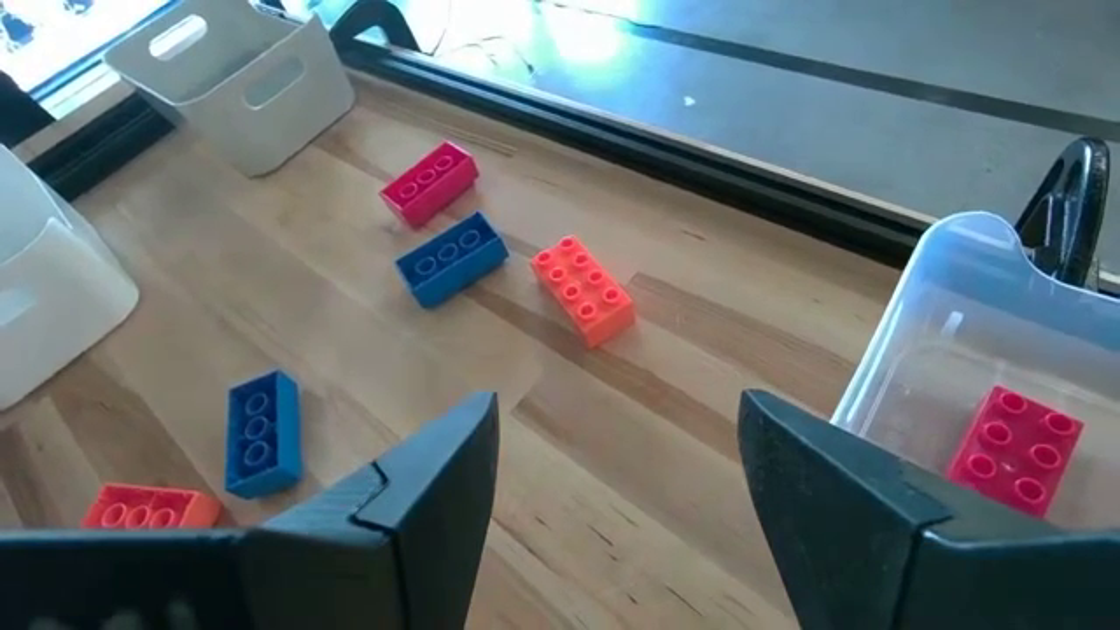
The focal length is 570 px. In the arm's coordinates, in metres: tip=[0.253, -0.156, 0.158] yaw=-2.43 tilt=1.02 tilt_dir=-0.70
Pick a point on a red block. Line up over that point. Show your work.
Red block: at (1015, 438)
Spot straight below the gripper: (691, 592)
Error right in the picture ≈ 0.136 m
Error up in the picture ≈ 0.045 m
Picture right, in the arm's axes = (cos(yaw), sin(yaw)) = (cos(-2.43), sin(-2.43)) = (-0.757, -0.653)
Picture up, in the arm's axes = (-sin(yaw), cos(yaw)) = (0.653, -0.757)
Move = error right × picture right + error up × picture up = 0.136 × (-0.757, -0.653) + 0.045 × (0.653, -0.757) = (-0.074, -0.123) m
New position = tip + move = (0.253, -0.156) + (-0.074, -0.123) = (0.179, -0.279) m
Distance to move = √((-0.074)² + (-0.123)²) = 0.144 m
Already lined up (within 0.02 m)? 0.144 ≥ 0.02, so no
